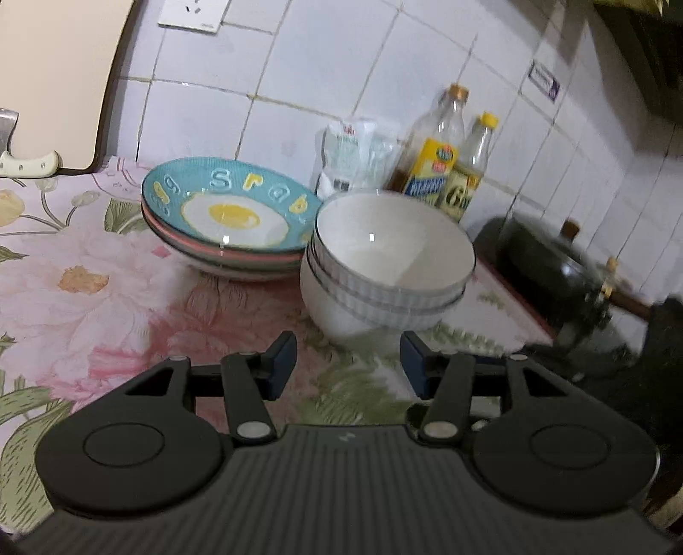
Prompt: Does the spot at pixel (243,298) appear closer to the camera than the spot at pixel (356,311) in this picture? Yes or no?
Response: no

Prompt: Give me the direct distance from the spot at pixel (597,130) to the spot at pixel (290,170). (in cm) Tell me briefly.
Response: Roughly 84.8 centimeters in a straight line.

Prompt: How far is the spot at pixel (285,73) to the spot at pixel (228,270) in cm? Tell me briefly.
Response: It comes to 30.7 centimeters.

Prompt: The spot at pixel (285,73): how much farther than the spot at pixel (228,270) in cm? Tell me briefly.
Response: My estimate is 14.8 centimeters.

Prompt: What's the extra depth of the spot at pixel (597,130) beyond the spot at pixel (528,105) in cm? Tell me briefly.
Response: 10.2 centimeters.

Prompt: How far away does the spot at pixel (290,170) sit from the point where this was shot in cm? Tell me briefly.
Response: That's 47.4 centimeters.

